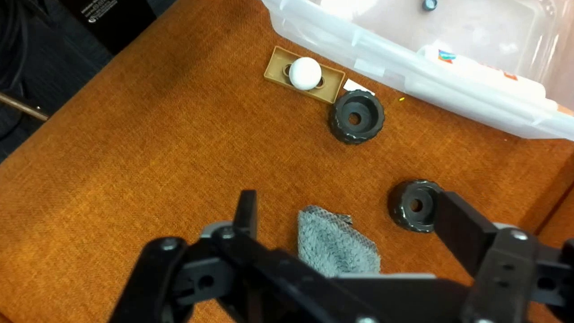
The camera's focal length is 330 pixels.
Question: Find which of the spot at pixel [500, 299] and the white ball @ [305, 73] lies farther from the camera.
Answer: the white ball @ [305, 73]

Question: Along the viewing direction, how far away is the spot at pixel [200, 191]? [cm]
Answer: 36.2 cm

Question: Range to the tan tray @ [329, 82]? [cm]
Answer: 38.5 cm

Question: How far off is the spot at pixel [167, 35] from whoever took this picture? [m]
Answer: 0.385 m

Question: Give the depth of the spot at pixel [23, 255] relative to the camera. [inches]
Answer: 13.5 in

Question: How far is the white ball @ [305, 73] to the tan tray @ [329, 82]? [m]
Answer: 0.042 m

